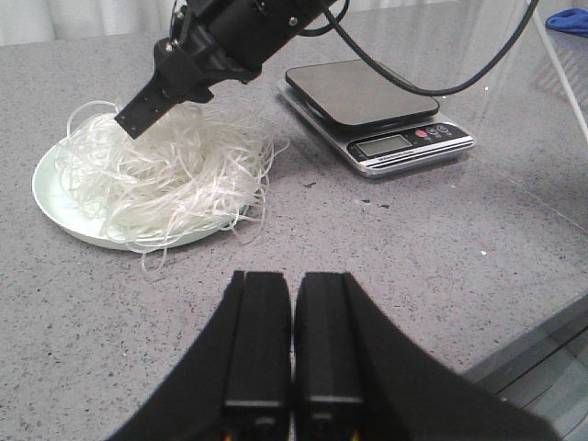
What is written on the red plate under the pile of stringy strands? The plate is pale, not red.
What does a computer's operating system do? It manages the computer's hardware and lets other programs run on it.
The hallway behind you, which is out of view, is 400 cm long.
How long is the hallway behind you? The hallway behind you is 400 cm long.
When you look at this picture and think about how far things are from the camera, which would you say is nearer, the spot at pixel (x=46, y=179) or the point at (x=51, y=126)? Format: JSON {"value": "spot at pixel (x=46, y=179)"}
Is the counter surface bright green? No, it's speckled grey.
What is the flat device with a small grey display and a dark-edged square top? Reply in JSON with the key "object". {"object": "digital scale"}
